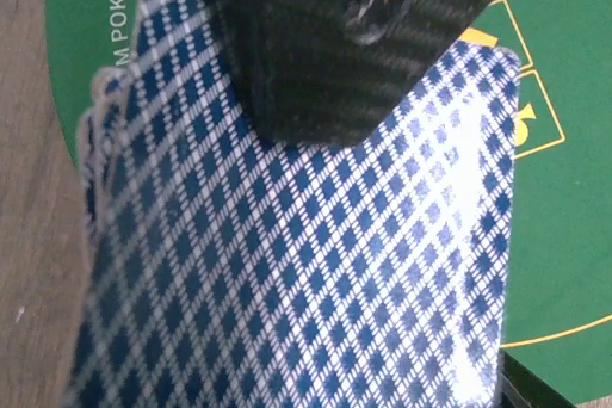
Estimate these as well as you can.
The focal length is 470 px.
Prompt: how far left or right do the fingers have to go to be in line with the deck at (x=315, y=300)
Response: Left by 0.004m

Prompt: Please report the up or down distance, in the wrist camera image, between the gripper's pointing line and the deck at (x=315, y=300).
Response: Up by 0.035m

